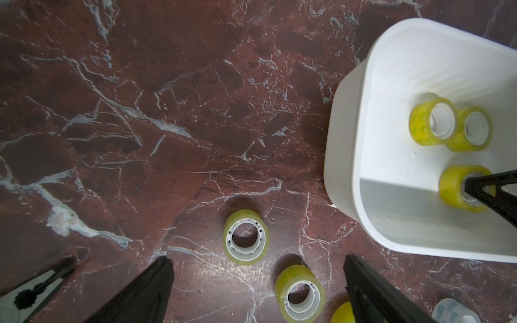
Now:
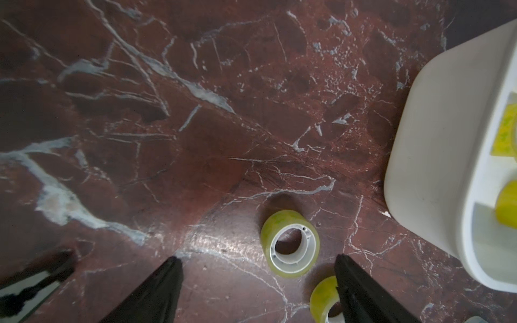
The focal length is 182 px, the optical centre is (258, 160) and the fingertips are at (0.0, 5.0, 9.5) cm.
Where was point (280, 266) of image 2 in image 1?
[239, 256]
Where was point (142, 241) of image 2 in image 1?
[126, 244]
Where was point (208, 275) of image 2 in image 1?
[181, 270]
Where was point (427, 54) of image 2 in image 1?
[345, 73]
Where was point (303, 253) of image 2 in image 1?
[257, 244]
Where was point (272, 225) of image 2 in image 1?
[229, 223]
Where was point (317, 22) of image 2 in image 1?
[248, 64]
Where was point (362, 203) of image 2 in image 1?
[309, 198]
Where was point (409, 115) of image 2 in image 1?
[331, 122]
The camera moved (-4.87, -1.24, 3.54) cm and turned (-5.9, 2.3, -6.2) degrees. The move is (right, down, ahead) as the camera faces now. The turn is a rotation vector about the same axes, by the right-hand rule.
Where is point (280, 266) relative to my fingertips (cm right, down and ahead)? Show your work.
Match in image 1: (239, 256)
Lens distortion: small
With the camera's turn undone = (239, 256) rotated by (5.9, -2.3, 6.2) degrees = (224, 231)
Shift in x = 224 - 280 = -56 px
Pixels from centre = 224 - 258 = -34 px
Depth = (focal length × move right - pixels from centre × move ahead) / shift = (182 × (-4.87) - (-34) × 3.54) / (-56) = (-886.34 - (-120.36)) / (-56) = -765.98 / (-56) = 13.7 cm
Right of the camera ≈ 1.7 cm
Down from the camera ≈ 7.5 cm
From the fingertips = (right, down, depth) - fingertips = (1.7, 7.5, 13.7) - (0.0, 5.0, 9.5) = (1.7, 2.5, 4.2) cm
Between the fingers? no
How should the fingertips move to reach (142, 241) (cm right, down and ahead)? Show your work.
Match in image 1: (126, 244)
Lens distortion: small
With the camera's turn undone = (126, 244) rotated by (5.9, -2.3, 6.2) degrees = (112, 210)
Shift in y = 210 - 241 = -31 px
Pixels from centre = 210 - 160 = 50 px
Depth = (focal length × move down - pixels from centre × move ahead) / shift = (182 × (-1.24) - 50 × 3.54) / (-31) = (-225.68 - 177) / (-31) = -402.68 / (-31) = 13.0 cm
Right of the camera ≈ -8.3 cm
Down from the camera ≈ 5.4 cm
From the fingertips = (right, down, depth) - fingertips = (-8.3, 5.4, 13.0) - (0.0, 5.0, 9.5) = (-8.3, 0.4, 3.5) cm
Between the fingers? no
